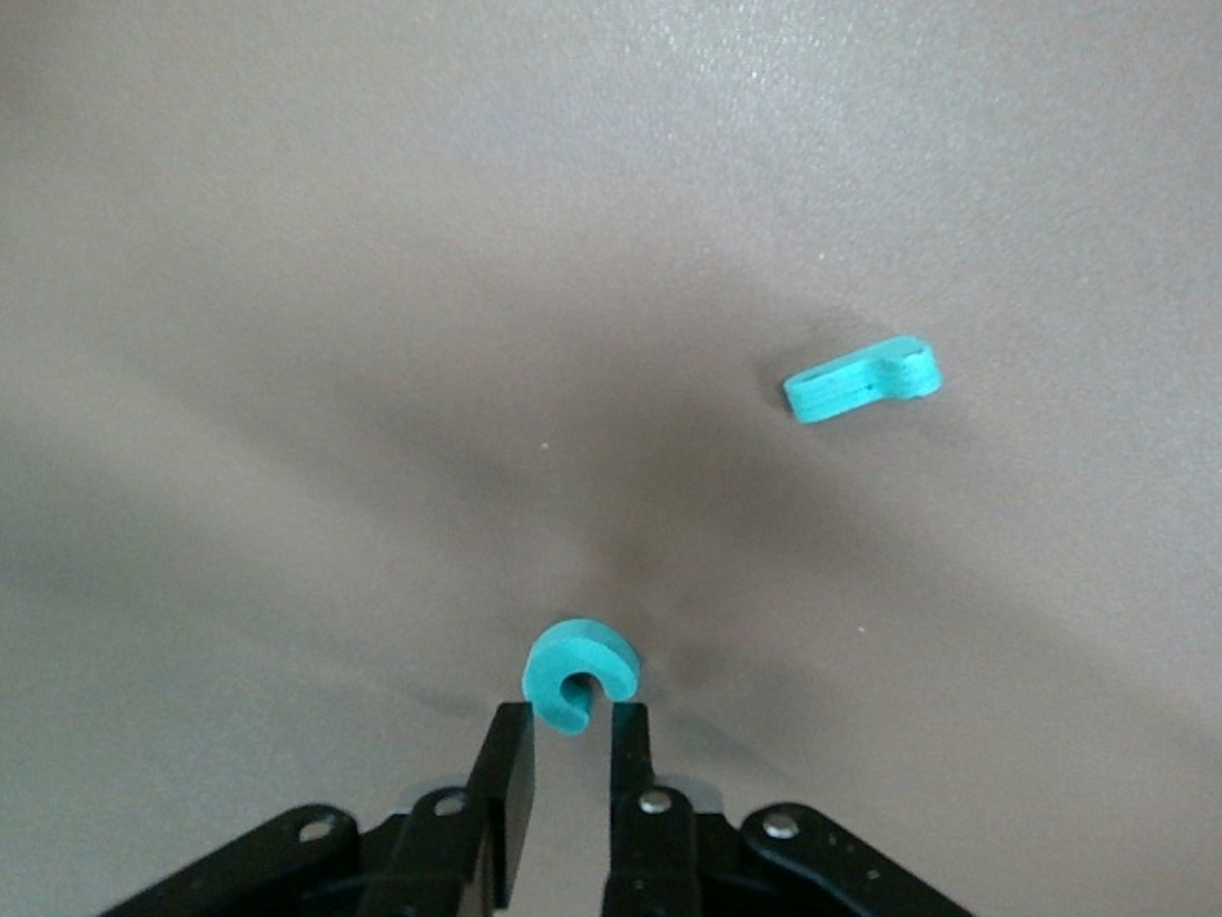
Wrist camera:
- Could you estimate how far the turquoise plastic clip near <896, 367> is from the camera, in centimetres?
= 12.8
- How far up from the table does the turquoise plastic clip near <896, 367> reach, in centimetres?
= 1.5
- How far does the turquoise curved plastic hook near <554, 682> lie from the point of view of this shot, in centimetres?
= 15.8
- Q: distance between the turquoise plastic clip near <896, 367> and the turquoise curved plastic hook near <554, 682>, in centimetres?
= 9.3
